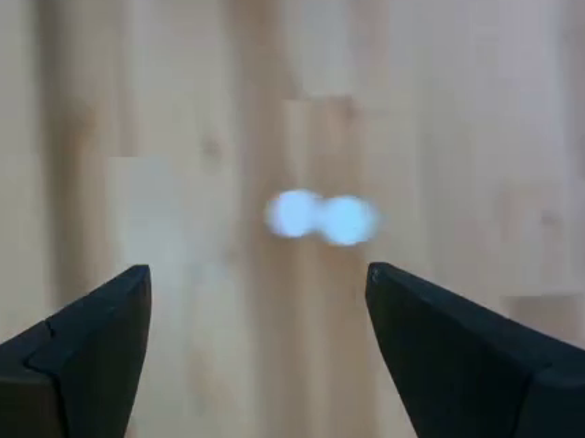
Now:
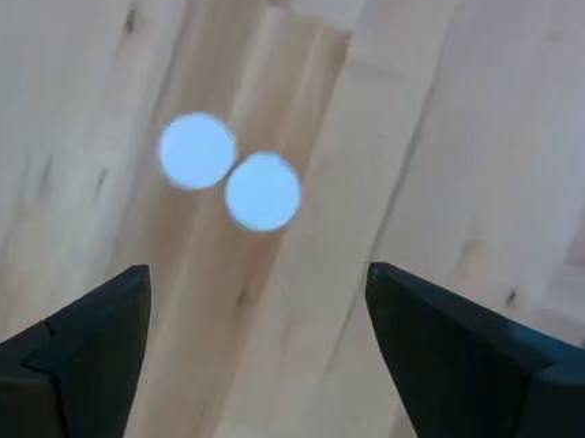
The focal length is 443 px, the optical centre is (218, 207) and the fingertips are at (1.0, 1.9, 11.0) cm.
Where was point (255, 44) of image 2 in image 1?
[290, 130]
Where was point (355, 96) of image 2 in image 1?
[371, 133]
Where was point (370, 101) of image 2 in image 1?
[382, 133]
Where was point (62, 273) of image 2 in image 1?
[227, 338]
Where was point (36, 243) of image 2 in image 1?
[204, 324]
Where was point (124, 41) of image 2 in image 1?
[209, 162]
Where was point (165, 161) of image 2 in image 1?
[280, 233]
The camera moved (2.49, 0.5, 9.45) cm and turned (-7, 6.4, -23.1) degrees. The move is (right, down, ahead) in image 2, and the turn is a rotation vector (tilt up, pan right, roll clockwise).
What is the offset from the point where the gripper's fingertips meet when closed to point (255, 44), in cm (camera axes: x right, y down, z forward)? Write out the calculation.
In image 1: (290, 130)
Lens distortion: small
Without the rotation = (290, 130) rotated by (7, -6.4, 23.1) degrees = (278, 101)
Parallax in y = 101 - 44 = 57 px
Pixels from centre = 101 - 207 = -106 px
Depth = (focal length * move down - pixels from centre * move ahead) / parallax = (443 * 0.5 - (-106) * 9.45) / 57 = (221.5 - (-1001.7)) / 57 = 1223.2 / 57 = 21.5 cm
Right of the camera = (x - centre x) * depth / focal length = (255 - 218) * 21.5 / 443 = 1.8 cm
Down from the camera = (y - centre y) * depth / focal length = (44 - 207) * 21.5 / 443 = -7.9 cm
Offset = (right, down, depth) - fingertips = (1.8, -7.9, 21.5) - (1.0, 1.9, 11.0) = (0.8, -9.8, 10.5) cm
If I closed now, would that point be between the fingertips? no
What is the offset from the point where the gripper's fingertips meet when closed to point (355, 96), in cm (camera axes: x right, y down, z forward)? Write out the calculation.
In image 1: (371, 133)
Lens distortion: small
Without the rotation = (371, 133) rotated by (7, -6.4, 23.1) degrees = (348, 137)
Parallax in y = 137 - 96 = 41 px
Pixels from centre = 137 - 207 = -70 px
Depth = (focal length * move down - pixels from centre * move ahead) / parallax = (443 * 0.5 - (-70) * 9.45) / 41 = (221.5 - (-661.5)) / 41 = 883 / 41 = 21.5 cm
Right of the camera = (x - centre x) * depth / focal length = (355 - 218) * 21.5 / 443 = 6.6 cm
Down from the camera = (y - centre y) * depth / focal length = (96 - 207) * 21.5 / 443 = -5.4 cm
Offset = (right, down, depth) - fingertips = (6.6, -5.4, 21.5) - (1.0, 1.9, 11.0) = (5.6, -7.3, 10.5) cm
If I closed now, would that point be between the fingertips? no
